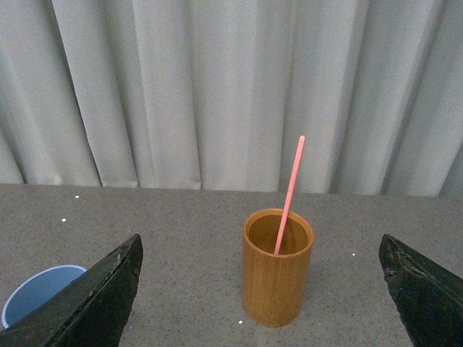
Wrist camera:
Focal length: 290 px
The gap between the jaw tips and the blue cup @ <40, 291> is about 32 cm.
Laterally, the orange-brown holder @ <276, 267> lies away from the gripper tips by 4 cm right.
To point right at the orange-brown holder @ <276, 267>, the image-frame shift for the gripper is down.
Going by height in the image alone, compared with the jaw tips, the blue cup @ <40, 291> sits lower.
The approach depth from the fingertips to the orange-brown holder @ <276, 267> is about 14 cm.
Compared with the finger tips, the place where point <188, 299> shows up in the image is lower.
